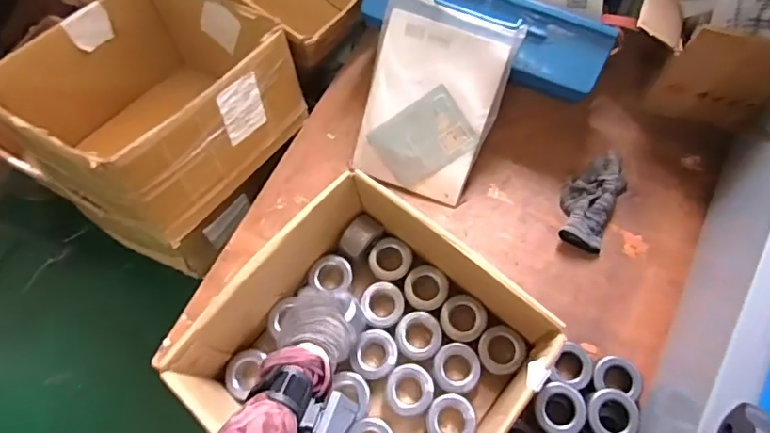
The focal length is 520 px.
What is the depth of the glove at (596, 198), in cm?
77.0
